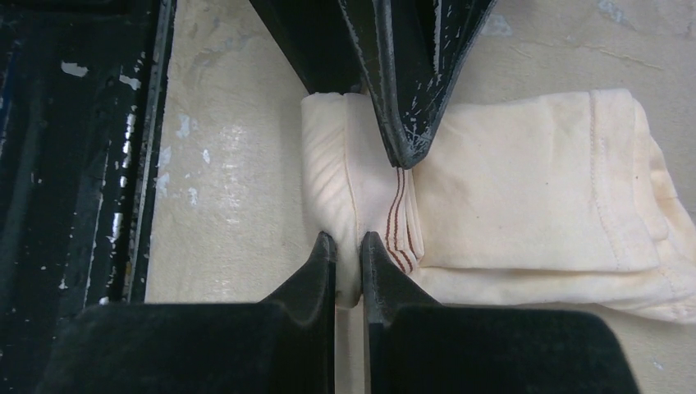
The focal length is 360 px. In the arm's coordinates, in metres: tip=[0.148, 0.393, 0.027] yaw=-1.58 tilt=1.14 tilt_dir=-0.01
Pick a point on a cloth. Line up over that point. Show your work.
Cloth: pixel (549, 222)
Going straight down, the gripper lands at: (350, 247)
Gap right in the picture ≈ 0.090 m
Gap up in the picture ≈ 0.010 m
Picture right, in the arm's axes = (cos(yaw), sin(yaw)) = (cos(-1.58), sin(-1.58)) = (-0.009, -1.000)
Picture up, in the arm's axes = (-sin(yaw), cos(yaw)) = (1.000, -0.009)
Move = gap right · picture right + gap up · picture up = 0.090 · (-0.009, -1.000) + 0.010 · (1.000, -0.009) = (0.009, -0.090) m
Goal = tip + move = (0.148, 0.393) + (0.009, -0.090) = (0.157, 0.303) m
Distance to move = √(0.009² + (-0.090)²) = 0.090 m
Lined up to begin with (within 0.02 m)? 0.090 ≥ 0.02, so no
